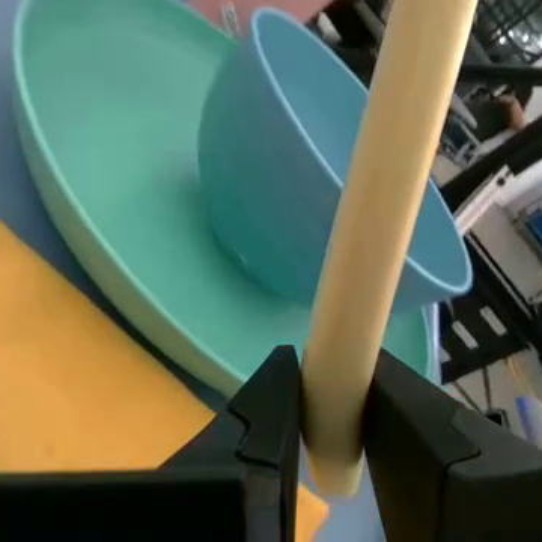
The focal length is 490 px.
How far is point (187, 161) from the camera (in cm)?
24.6
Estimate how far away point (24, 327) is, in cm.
13.8
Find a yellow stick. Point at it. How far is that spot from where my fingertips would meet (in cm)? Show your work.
Where the fingertips would meet: at (321, 361), depth: about 11.0 cm
Yellow stick: at (420, 53), depth: about 7.3 cm
Ahead = object depth - fingertip depth = 7.3 - 11.0 = -3.7 cm
Right of the fingertips: about 1.2 cm
Down from the fingertips: about -5.3 cm
Straight-line distance = sqrt(ahead^2 + right^2 + down^2) = sqrt((-3.7)^2 + 1.2^2 + (-5.3)^2) = 6.6 cm
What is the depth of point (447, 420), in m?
0.07
